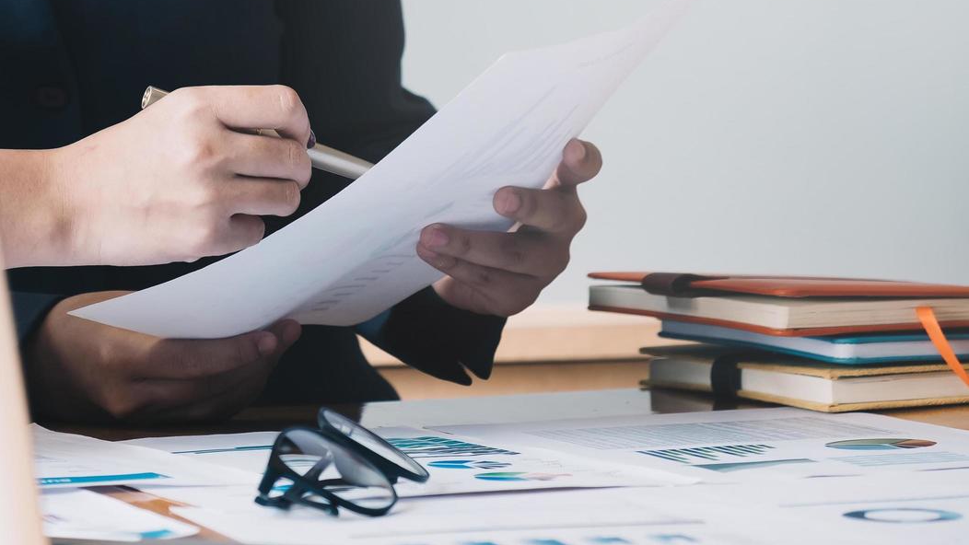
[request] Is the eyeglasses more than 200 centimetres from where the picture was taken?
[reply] No.
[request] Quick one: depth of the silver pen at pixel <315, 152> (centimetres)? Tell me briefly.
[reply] I'd estimate 103.0 centimetres.
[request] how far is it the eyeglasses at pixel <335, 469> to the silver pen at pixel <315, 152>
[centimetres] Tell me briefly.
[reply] Looks like 23.3 centimetres.
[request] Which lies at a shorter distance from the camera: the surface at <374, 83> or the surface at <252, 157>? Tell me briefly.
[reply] That's the surface at <252, 157>.
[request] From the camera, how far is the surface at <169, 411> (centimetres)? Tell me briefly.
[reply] Close to 109.0 centimetres.
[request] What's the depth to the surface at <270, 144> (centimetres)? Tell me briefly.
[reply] 97.3 centimetres from the camera.
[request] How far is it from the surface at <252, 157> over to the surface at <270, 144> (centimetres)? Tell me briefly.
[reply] 1.3 centimetres or so.
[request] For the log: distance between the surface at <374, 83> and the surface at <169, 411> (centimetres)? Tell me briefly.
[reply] About 35.0 centimetres apart.
